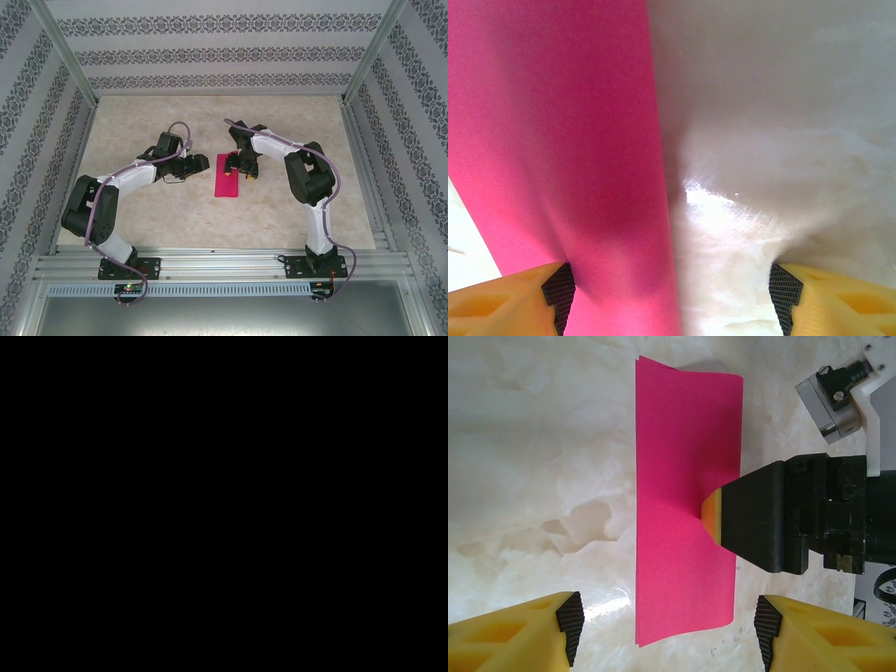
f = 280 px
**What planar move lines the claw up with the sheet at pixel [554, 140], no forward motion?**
left: 3 cm and up: 5 cm

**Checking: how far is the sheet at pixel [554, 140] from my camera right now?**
7 cm

